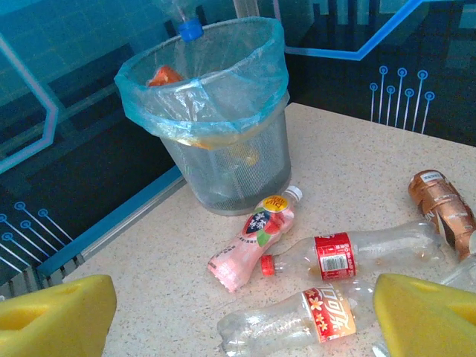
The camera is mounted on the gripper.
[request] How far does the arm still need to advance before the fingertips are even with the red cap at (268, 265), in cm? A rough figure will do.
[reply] 26
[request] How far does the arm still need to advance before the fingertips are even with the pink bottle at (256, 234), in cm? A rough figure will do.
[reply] 30
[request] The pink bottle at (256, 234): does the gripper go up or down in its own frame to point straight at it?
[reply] down
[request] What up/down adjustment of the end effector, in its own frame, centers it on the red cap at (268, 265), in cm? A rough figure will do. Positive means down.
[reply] 22
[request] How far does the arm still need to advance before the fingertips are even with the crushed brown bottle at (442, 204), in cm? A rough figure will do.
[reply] 28
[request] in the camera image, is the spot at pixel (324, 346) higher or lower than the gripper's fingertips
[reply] lower
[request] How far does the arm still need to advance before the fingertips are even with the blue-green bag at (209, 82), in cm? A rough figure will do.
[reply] 31
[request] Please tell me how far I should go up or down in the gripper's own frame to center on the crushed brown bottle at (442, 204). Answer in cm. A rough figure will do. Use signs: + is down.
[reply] 14
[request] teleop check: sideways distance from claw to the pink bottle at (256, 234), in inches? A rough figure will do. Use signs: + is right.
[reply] 1
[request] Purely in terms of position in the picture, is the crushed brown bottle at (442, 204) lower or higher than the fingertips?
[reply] higher
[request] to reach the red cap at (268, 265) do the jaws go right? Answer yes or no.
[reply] yes
